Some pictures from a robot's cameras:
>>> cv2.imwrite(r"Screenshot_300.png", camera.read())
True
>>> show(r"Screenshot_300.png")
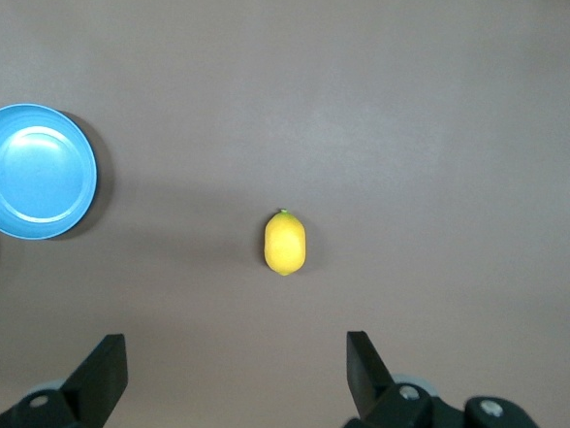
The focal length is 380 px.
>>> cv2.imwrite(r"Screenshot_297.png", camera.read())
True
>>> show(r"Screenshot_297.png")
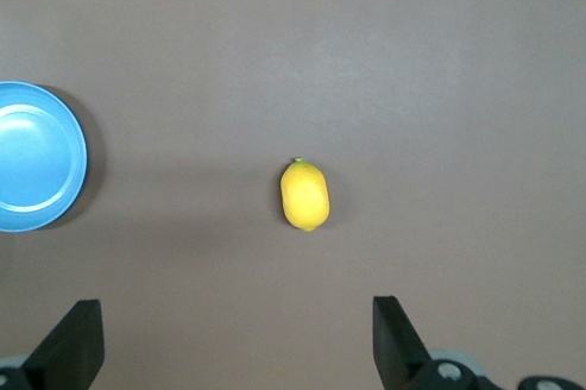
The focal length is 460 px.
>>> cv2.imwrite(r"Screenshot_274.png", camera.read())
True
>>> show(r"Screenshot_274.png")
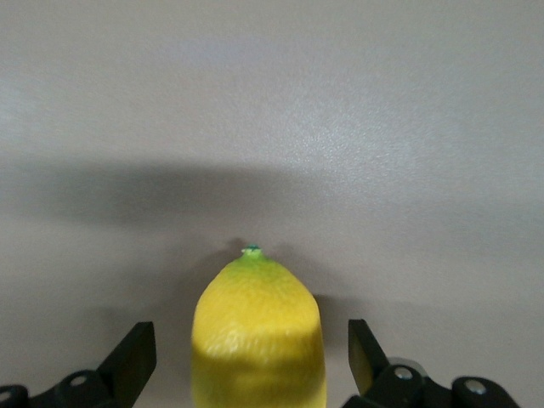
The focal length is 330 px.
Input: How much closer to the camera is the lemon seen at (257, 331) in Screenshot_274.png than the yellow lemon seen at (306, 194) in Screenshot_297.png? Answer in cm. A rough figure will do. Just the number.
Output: 44
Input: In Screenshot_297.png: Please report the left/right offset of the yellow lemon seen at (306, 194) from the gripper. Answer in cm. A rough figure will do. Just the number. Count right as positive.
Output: 6
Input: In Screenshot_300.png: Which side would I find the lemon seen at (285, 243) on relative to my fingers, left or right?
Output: right
